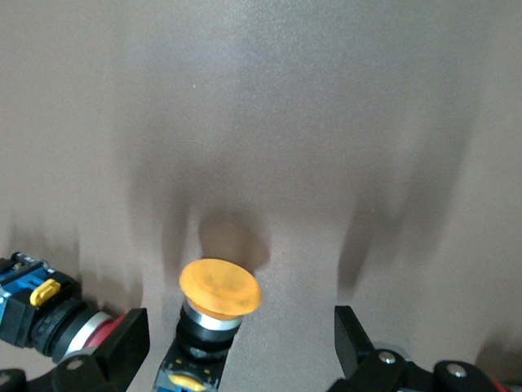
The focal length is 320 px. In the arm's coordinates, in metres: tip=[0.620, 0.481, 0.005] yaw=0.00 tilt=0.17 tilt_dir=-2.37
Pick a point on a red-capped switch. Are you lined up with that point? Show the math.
Red-capped switch: at (50, 314)
Spot straight below the gripper: (242, 312)
Error right in the picture ≈ -0.089 m
Error up in the picture ≈ 0.008 m
Picture right, in the arm's axes = (cos(yaw), sin(yaw)) = (cos(0.00), sin(0.00)) = (1.000, 0.000)
Picture up, in the arm's axes = (-sin(yaw), cos(yaw)) = (0.000, 1.000)
Move = error right × picture right + error up × picture up = -0.089 × (1.000, 0.000) + 0.008 × (0.000, 1.000) = (-0.089, 0.008) m
Target = tip + move = (0.620, 0.481) + (-0.089, 0.008) = (0.531, 0.489) m
Length of the move = √((-0.089)² + 0.008²) = 0.089 m
Lined up (within 0.02 m)? 0.089 ≥ 0.02, so no
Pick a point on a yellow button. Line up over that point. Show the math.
Yellow button: at (217, 293)
Spot straight below the gripper: (242, 312)
Error right in the picture ≈ -0.006 m
Error up in the picture ≈ 0.026 m
Picture right, in the arm's axes = (cos(yaw), sin(yaw)) = (cos(0.00), sin(0.00)) = (1.000, 0.000)
Picture up, in the arm's axes = (-sin(yaw), cos(yaw)) = (0.000, 1.000)
Move = error right × picture right + error up × picture up = -0.006 × (1.000, 0.000) + 0.026 × (0.000, 1.000) = (-0.006, 0.026) m
Target = tip + move = (0.620, 0.481) + (-0.006, 0.026) = (0.614, 0.507) m
Length of the move = √((-0.006)² + 0.026²) = 0.027 m
Already lined up (within 0.02 m)? 0.027 ≥ 0.02, so no
